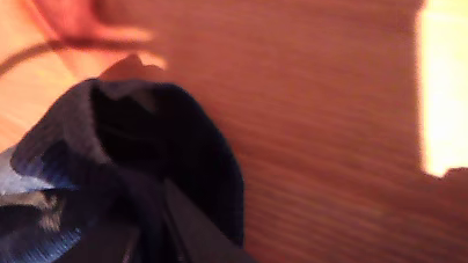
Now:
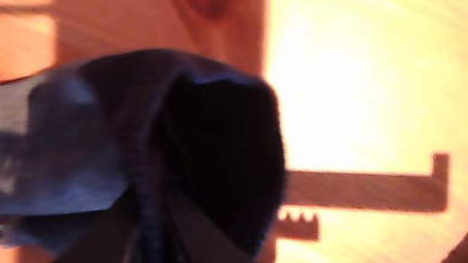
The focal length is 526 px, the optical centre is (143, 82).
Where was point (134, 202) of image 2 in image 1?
on the gripper
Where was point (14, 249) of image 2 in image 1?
out of view
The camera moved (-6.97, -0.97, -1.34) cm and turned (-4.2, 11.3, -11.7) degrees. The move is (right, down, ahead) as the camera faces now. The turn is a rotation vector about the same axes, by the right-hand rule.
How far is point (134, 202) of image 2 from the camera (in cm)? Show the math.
Match in image 1: it moves with the camera, so can't triangulate
Depth ≈ 11.4 cm
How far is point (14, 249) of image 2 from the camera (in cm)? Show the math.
Match in image 1: out of view, so can't triangulate
Depth ≈ 18.5 cm
